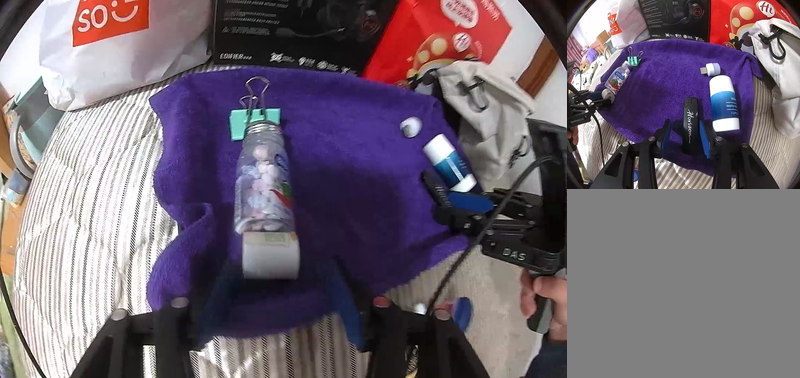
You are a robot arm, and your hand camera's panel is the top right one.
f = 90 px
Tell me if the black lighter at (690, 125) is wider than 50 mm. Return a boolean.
False

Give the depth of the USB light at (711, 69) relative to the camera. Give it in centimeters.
About 13.9 cm.

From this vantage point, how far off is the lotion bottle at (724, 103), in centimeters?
About 9.8 cm.

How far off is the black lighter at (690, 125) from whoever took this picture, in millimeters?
About 115 mm.

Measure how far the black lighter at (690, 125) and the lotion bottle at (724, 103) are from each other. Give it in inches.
About 2.0 in.

